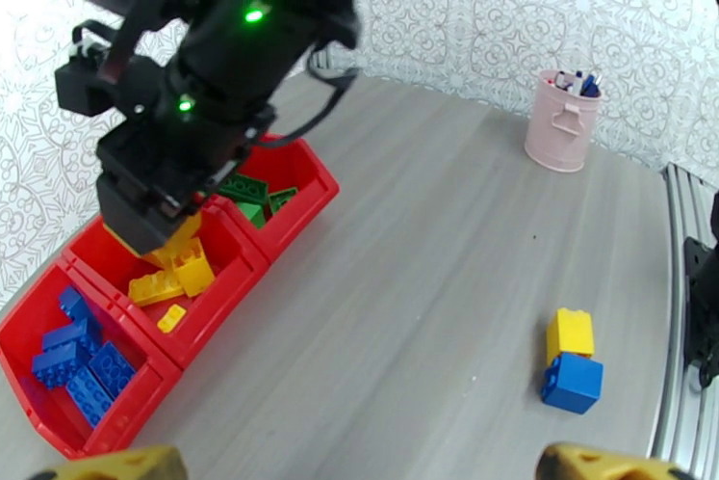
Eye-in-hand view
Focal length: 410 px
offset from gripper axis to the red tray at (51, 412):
25.7 cm left, then 12.9 cm down.
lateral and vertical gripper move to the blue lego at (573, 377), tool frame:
16.2 cm right, then 9.7 cm down.
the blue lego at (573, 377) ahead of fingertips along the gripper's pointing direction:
13.8 cm.
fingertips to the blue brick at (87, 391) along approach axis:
15.0 cm.
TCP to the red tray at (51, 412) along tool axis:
11.5 cm.
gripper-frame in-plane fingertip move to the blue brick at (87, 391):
23.4 cm left, then 13.2 cm down.
